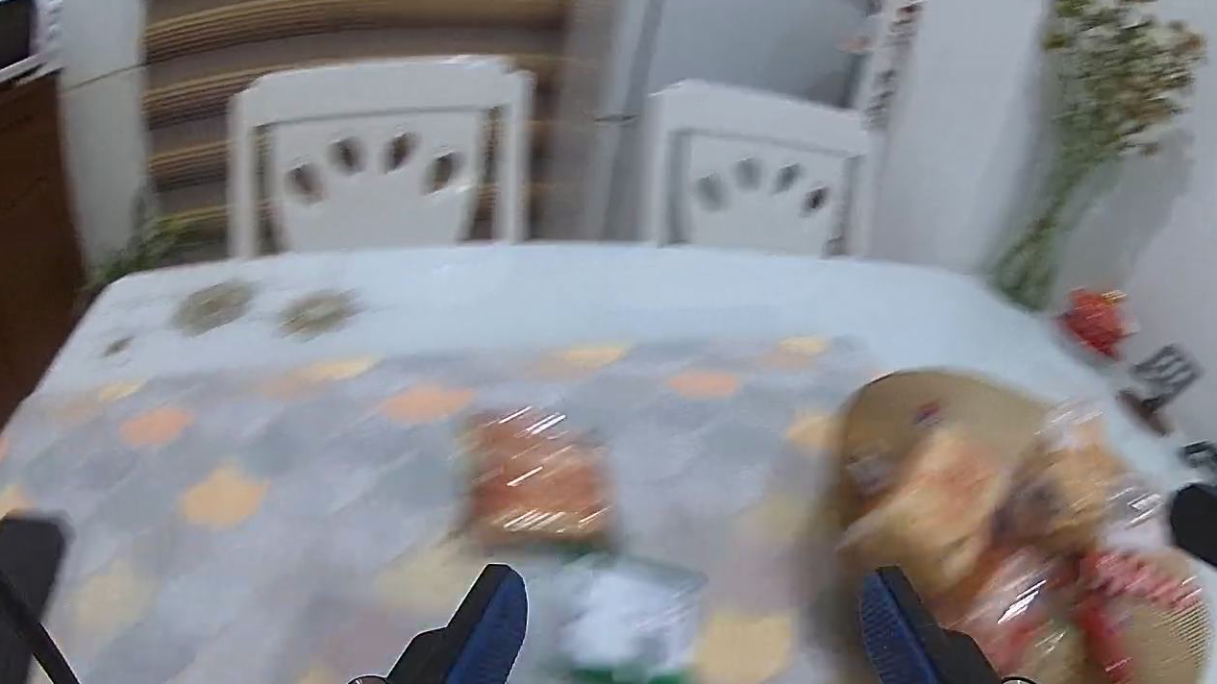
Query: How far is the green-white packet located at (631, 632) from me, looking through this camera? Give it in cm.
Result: Depth: 24.5 centimeters.
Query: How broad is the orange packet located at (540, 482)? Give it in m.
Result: Probably around 0.072 meters.
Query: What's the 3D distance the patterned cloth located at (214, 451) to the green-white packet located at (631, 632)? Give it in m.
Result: It's about 0.271 meters.
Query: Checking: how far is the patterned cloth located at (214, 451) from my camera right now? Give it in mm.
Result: Looks like 271 millimeters.
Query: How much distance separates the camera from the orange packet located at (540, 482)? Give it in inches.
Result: The depth is 11.2 inches.
